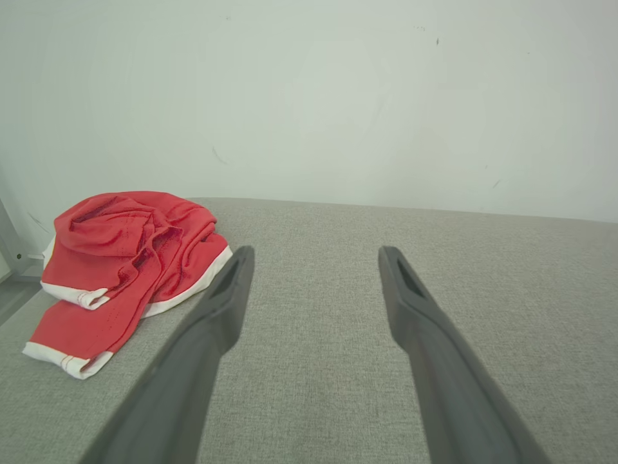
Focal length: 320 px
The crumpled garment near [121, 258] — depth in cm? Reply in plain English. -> From the lens, the crumpled garment near [121, 258] is about 29.2cm away.
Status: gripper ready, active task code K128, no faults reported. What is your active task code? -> K128
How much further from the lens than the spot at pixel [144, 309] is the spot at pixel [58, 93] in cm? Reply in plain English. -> Seen from the camera, the spot at pixel [58, 93] lies further off than the spot at pixel [144, 309] by about 30.1cm.
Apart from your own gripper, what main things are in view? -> There is a crumpled red cloth item with white edges, a grey flat surface and a pale wall.
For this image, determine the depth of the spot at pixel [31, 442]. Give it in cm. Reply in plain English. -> Looking through the camera, the spot at pixel [31, 442] is about 18.4cm away.
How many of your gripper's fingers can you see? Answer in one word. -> Two
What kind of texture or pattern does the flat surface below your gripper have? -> It has a fine, speckled grey texture.
